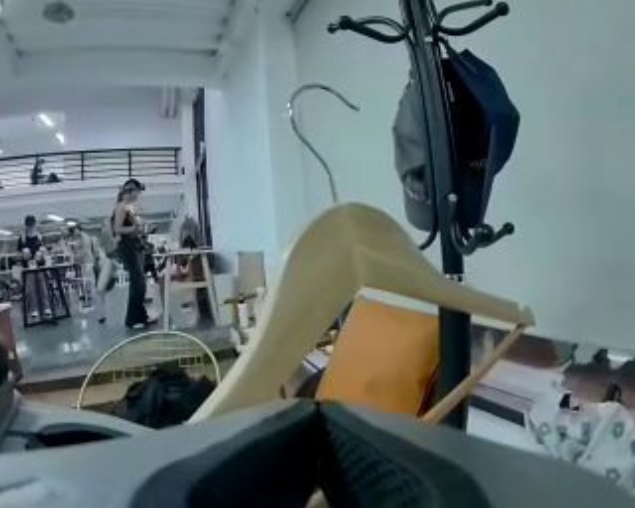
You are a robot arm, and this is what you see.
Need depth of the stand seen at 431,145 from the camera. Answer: 16.5 in
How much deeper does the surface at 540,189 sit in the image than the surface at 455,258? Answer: 9.5 in
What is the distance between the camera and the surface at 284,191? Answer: 70.3 in
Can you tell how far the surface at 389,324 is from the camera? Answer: 34.6 in
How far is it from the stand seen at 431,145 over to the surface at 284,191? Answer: 56.4 in
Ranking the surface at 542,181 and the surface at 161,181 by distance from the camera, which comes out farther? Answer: the surface at 161,181
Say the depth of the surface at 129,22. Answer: 74.1 in
